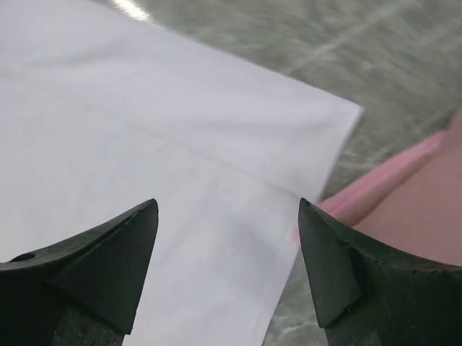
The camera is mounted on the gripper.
- What is the remaining forward travel for the fingers to reach the cloth near (125, 113)? Round it.
- 14 cm.
- how far sideways is the cloth near (125, 113) from the tool tip
Round it.
- 10 cm to the left.
